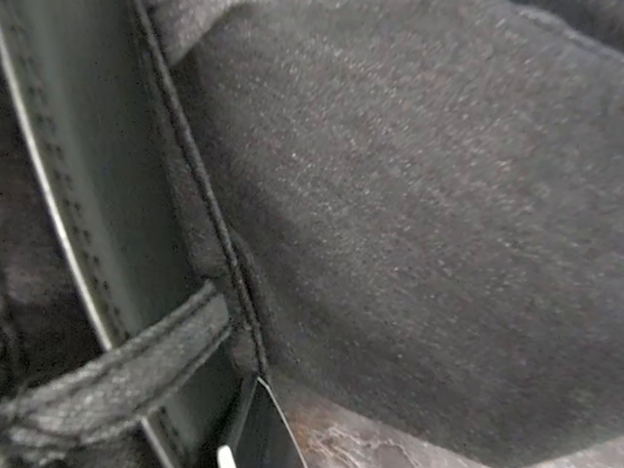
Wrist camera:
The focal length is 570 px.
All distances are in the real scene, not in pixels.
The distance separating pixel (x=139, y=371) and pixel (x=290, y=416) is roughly 0.070 m.
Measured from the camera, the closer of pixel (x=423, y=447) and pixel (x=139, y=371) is pixel (x=139, y=371).
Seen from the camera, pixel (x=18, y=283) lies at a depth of 0.091 m.
